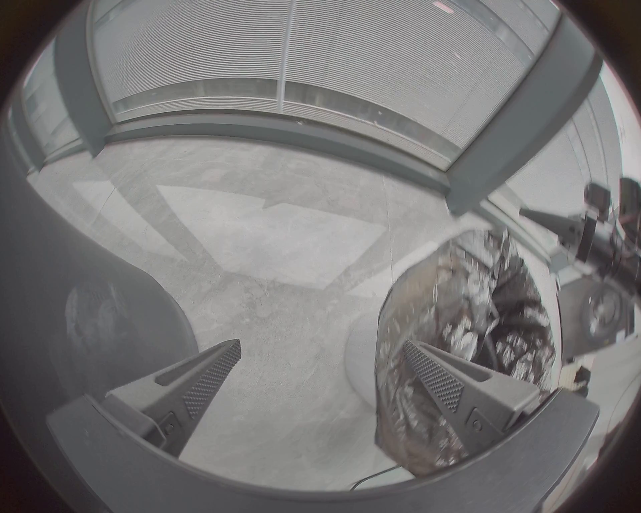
Depth of the point at (387, 277) from the viewer? Tell me briefly.
Roughly 35.3cm.
Depth of the point at (264, 213) from the viewer? Tell me briefly.
Roughly 35.0cm.
Depth of the point at (326, 348) from the viewer? Tell me briefly.
Roughly 27.4cm.
